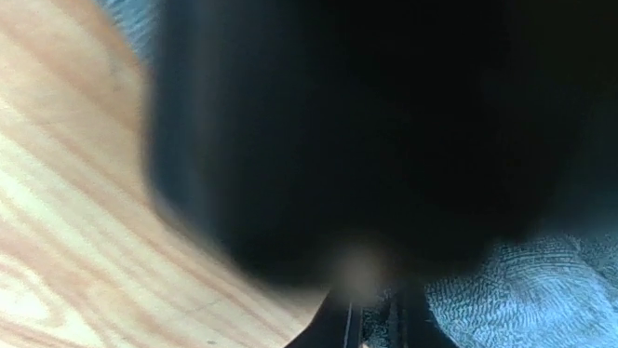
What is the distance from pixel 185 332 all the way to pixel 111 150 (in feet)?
0.158

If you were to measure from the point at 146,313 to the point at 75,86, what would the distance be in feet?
0.171

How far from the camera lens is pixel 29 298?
0.125 m

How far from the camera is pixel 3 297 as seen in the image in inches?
4.82

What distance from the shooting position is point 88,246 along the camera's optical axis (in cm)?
12.5

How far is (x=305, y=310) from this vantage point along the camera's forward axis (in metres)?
0.152

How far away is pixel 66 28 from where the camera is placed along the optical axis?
0.108 meters

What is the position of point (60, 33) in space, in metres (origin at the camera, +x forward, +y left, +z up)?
(0.108, 0.041, 0.024)

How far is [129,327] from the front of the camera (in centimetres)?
13.5

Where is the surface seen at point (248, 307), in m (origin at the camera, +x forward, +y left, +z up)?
(0.145, 0.014, -0.032)

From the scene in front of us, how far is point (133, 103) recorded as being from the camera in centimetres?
11.7

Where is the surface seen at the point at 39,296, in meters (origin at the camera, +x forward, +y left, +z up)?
(0.125, 0.054, -0.025)

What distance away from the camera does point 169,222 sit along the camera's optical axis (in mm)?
129

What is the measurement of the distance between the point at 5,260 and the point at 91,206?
1.9cm

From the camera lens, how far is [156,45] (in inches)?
4.43

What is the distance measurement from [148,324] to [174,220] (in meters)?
0.026

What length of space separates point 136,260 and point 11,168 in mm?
30
